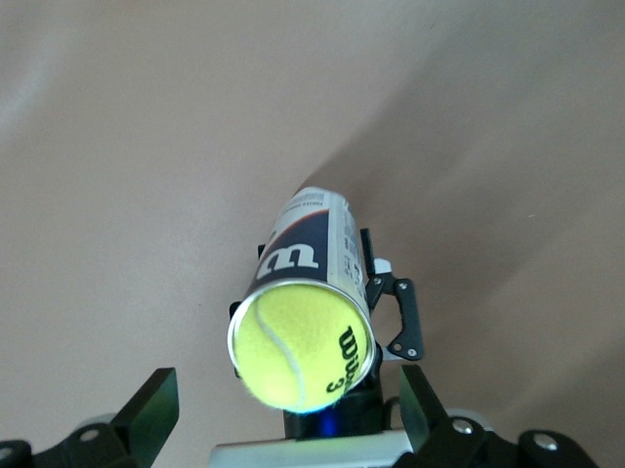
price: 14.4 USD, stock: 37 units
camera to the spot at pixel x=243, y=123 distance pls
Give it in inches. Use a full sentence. Relative to the camera, the spot at pixel x=243, y=123 sits at a depth of 14.0 in.
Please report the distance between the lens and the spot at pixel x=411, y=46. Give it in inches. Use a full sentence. Measured from the camera, the spot at pixel x=411, y=46 is 12.7 in away.
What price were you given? The price is 14.4 USD.
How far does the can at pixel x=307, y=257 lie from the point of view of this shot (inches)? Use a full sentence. From the look of it, the can at pixel x=307, y=257 is 7.9 in from the camera.
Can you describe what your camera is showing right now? A black robotic gripper is holding a can with a yellow tennis ball in its open end, in front of a plain, pale surface, with my own gripper's dark fingers at the bottom edge.
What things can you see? Tennis ball, can, black robotic gripper, my gripper's fingers, pale surface
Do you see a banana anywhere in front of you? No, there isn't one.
